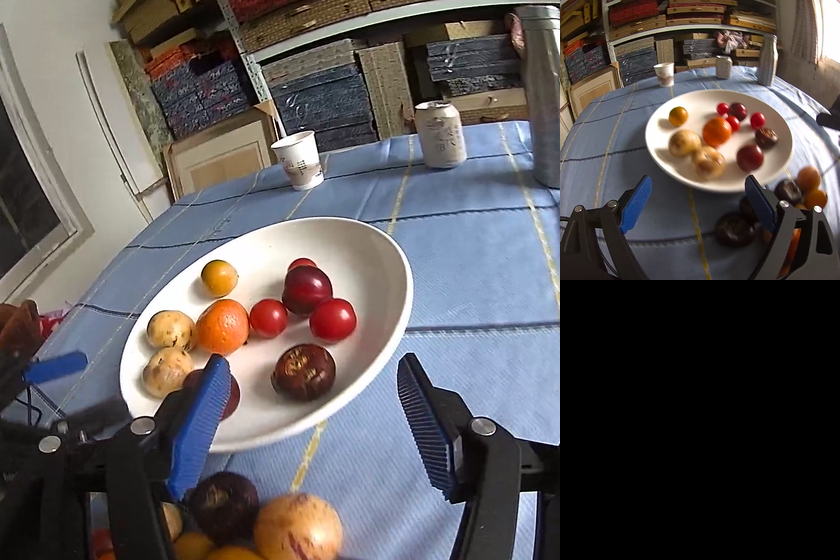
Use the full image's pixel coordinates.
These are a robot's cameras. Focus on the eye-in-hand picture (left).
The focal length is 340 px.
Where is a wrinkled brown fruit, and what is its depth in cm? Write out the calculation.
Pixel: (303, 370)
Opposite edges: (293, 400), (317, 345)
Span in pixels = sqrt((317 - 293)**2 + (400 - 345)**2) = 60 px
True span ~ 3.8 cm
Distance from the camera = focal length * true span / span in pixels = 340 * 3.8 / 60 = 21.5 cm
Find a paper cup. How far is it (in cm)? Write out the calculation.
Pixel: (303, 167)
Opposite edges: (283, 167), (319, 155)
Span in pixels = sqrt((319 - 283)**2 + (167 - 155)**2) = 38 px
True span ~ 6.1 cm
Distance from the camera = focal length * true span / span in pixels = 340 * 6.1 / 38 = 54.6 cm
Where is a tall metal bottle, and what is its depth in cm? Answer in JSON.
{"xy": [556, 102], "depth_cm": 25.9}
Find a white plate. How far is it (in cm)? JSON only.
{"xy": [385, 251], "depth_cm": 27.5}
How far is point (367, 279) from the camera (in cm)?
28.3
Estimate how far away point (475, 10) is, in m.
0.912
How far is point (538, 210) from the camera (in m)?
0.295
